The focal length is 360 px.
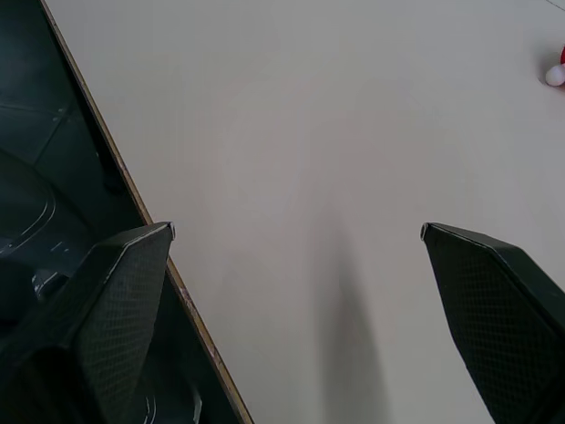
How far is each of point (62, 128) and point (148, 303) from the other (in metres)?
0.988

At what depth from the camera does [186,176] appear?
15.5 centimetres

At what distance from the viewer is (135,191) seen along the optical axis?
0.490 ft

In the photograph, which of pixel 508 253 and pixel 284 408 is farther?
pixel 284 408

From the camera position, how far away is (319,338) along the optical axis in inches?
4.92

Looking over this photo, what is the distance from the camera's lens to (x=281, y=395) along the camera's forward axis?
11.4cm

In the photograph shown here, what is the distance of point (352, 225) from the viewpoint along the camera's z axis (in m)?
0.151

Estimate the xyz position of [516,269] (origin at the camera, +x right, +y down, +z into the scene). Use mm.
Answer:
(43, 11, 67)

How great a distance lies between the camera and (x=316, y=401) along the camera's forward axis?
0.114 m

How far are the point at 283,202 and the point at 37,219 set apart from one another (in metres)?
0.365

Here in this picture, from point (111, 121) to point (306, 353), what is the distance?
0.446 ft

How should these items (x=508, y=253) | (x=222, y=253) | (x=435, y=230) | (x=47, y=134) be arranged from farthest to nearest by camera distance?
1. (x=47, y=134)
2. (x=222, y=253)
3. (x=435, y=230)
4. (x=508, y=253)

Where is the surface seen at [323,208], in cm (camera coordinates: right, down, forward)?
(1.8, -0.2, 15.5)

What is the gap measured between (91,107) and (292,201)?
0.113 m

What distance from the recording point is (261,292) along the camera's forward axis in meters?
0.131

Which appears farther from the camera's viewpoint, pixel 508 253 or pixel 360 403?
pixel 360 403

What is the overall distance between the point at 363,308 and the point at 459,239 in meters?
0.059

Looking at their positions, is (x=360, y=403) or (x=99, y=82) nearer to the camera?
(x=360, y=403)

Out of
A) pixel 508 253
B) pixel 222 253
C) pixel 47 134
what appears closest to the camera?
pixel 508 253

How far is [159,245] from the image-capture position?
9.1 cm

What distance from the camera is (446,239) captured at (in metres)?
0.090

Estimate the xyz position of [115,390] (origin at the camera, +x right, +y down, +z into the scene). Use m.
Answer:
(-0.029, 0.031, 0.062)

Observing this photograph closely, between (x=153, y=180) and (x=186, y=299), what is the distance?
54mm
